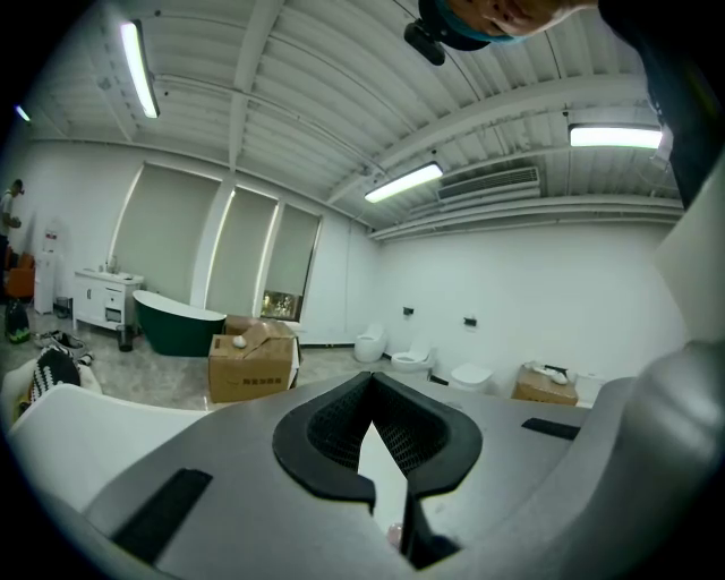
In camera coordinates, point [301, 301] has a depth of 2.90 meters.
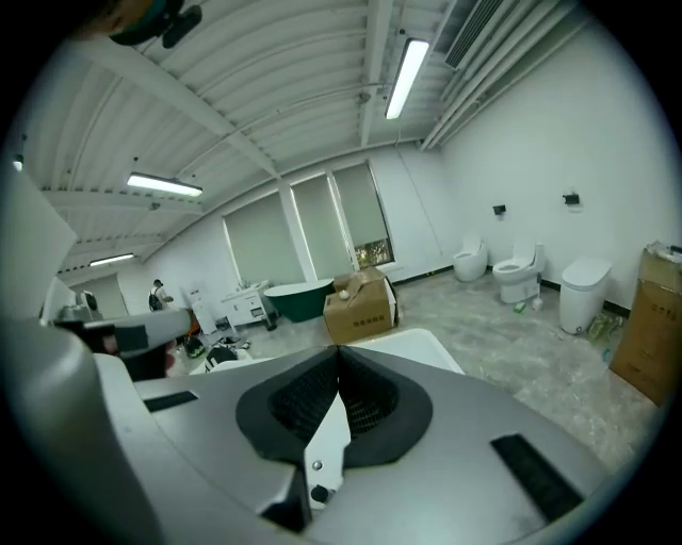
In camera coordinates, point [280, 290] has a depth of 2.74 meters.
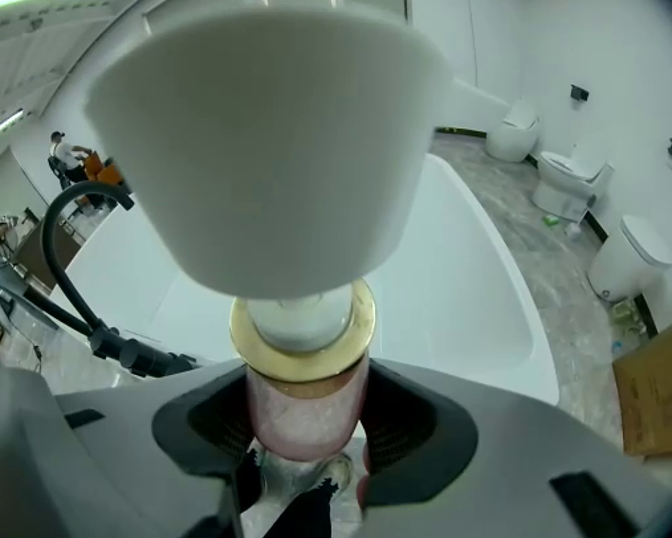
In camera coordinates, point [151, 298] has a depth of 0.69 meters.
